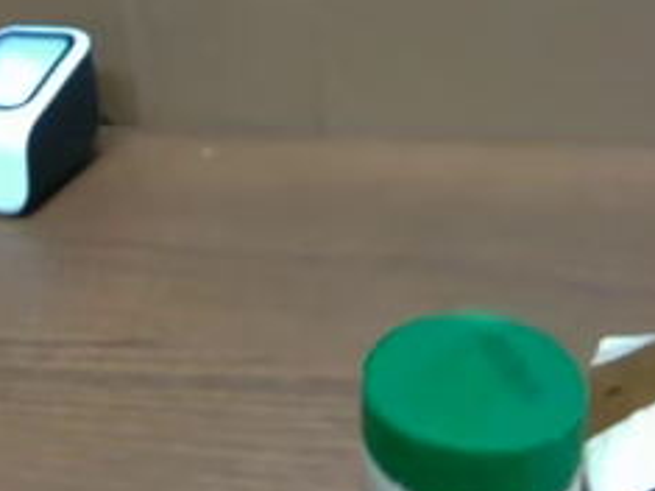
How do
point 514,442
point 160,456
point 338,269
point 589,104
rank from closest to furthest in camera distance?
point 514,442
point 160,456
point 338,269
point 589,104

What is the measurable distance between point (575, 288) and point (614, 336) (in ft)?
0.134

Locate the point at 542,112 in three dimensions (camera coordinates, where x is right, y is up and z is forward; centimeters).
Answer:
(13.6, 8.7, 60.8)

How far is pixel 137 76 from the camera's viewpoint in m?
0.661

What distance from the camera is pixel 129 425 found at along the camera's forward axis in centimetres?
38.9

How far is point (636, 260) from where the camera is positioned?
488 mm

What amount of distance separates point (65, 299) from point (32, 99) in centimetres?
15.2

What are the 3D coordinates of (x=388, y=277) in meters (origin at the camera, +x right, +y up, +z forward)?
(0.030, -0.016, 0.483)

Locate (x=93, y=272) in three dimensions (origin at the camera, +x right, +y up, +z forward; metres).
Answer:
(-0.132, -0.015, 0.499)

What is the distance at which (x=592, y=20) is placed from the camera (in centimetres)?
57.3

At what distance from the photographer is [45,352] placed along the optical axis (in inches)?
17.10

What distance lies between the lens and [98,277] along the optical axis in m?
0.492

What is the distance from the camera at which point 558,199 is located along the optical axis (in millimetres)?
548

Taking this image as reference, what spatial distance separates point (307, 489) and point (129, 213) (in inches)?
10.20

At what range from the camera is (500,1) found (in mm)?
577

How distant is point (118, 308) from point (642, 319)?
0.254 m

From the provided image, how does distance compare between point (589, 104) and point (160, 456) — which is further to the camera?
point (589, 104)

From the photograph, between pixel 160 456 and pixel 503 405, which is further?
pixel 160 456

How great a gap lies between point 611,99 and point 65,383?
0.382 meters

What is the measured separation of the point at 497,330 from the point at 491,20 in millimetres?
334

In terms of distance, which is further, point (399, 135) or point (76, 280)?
point (399, 135)

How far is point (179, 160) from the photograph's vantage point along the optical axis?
2.037 ft

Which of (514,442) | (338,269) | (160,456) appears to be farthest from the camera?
(338,269)
